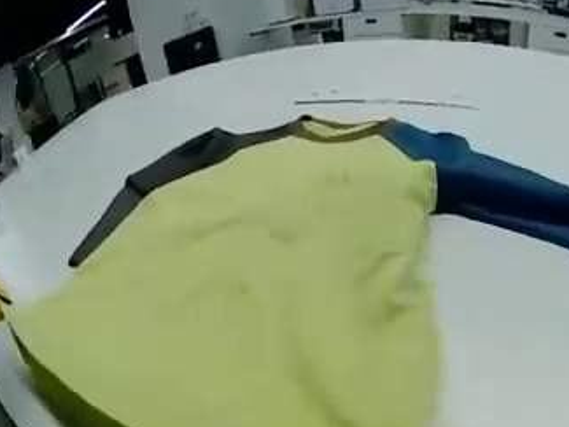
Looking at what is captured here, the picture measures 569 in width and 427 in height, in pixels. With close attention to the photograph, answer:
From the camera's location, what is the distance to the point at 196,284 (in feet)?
0.893

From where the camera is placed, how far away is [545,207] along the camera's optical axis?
240mm

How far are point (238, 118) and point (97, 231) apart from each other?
0.297 m

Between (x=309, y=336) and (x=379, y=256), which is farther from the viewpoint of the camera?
(x=379, y=256)

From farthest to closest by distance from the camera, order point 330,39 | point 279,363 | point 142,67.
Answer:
point 330,39, point 142,67, point 279,363

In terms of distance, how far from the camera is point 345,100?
561 millimetres

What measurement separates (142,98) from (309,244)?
117.0 centimetres

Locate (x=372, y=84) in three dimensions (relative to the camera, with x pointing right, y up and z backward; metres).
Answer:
(0.137, 0.233, -0.618)

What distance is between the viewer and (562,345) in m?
0.153

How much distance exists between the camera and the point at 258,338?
8.10 inches

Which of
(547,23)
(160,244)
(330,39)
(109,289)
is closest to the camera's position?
(109,289)

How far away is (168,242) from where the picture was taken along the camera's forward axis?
1.127ft

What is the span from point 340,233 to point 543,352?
16.7cm

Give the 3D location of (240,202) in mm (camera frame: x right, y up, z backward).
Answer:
(-43, 12, -360)

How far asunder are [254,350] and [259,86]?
68.2 cm

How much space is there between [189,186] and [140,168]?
0.187m

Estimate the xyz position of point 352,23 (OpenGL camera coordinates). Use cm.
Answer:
(33.7, 127.3, -219.4)

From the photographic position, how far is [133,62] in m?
3.252

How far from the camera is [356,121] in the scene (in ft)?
1.573

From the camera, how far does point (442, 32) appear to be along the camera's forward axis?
3.921 metres

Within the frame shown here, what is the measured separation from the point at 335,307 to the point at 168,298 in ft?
0.435

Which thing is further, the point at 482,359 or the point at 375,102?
the point at 375,102

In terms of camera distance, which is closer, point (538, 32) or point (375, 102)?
point (375, 102)
